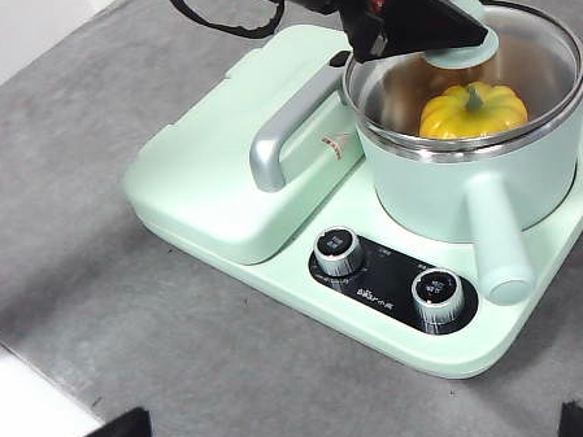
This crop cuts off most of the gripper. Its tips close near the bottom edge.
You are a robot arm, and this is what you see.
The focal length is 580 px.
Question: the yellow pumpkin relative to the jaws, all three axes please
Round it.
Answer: 3 inches to the right; 1 inch up; 13 inches forward

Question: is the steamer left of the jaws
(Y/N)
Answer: N

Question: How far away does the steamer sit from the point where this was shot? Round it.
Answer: ~14 inches

